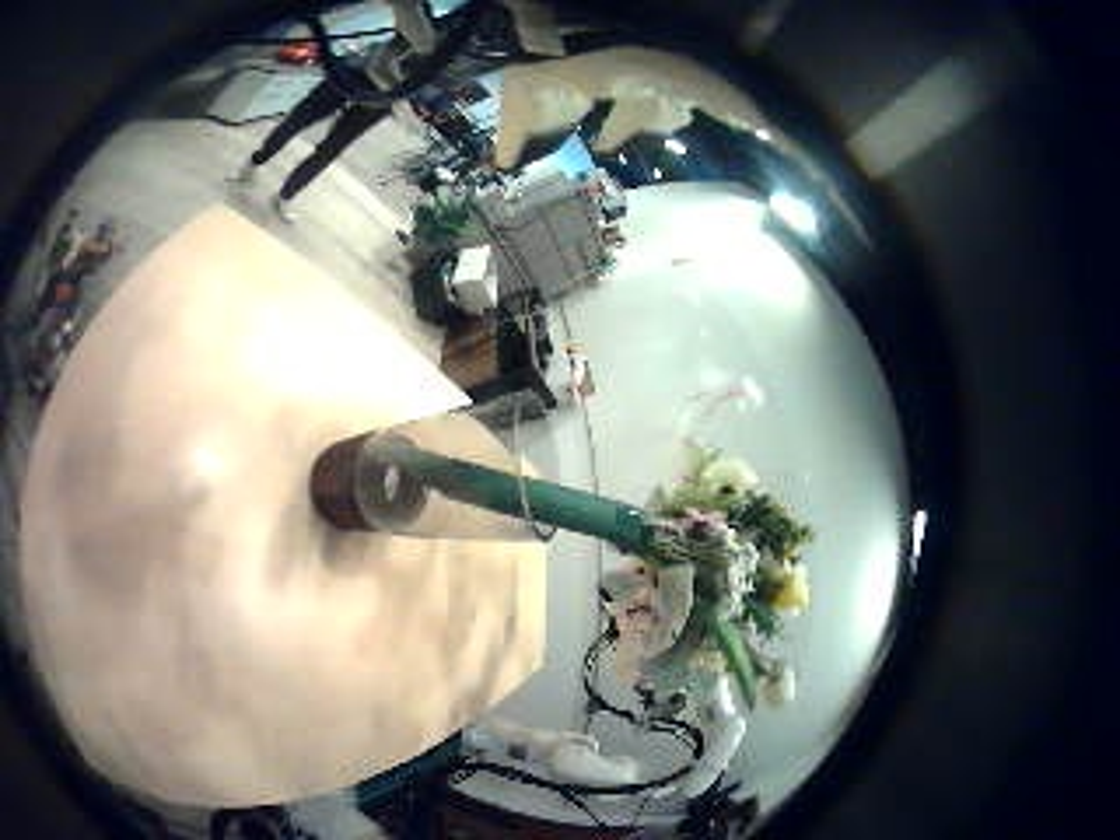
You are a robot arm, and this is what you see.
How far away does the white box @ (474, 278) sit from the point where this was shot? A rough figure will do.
1451 mm

